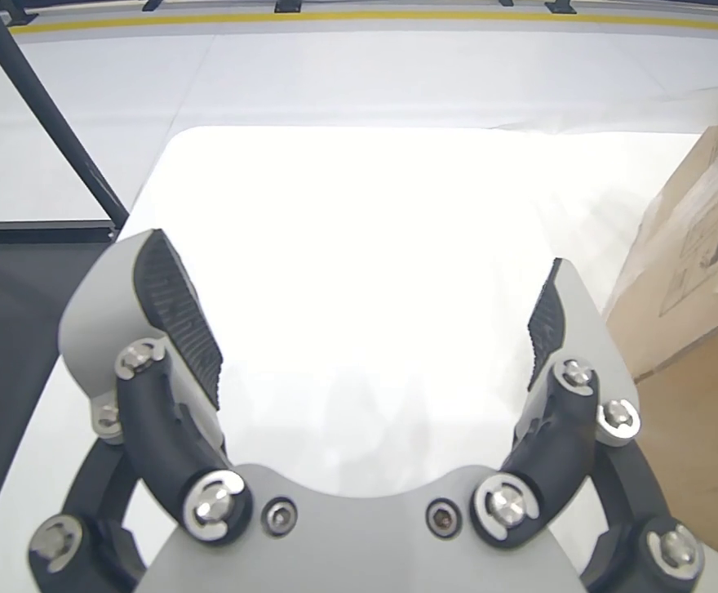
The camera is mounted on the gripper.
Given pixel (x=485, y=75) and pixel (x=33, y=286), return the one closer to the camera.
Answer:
pixel (x=33, y=286)
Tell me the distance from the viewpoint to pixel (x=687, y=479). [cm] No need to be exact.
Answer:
18
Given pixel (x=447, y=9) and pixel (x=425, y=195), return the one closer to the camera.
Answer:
pixel (x=425, y=195)
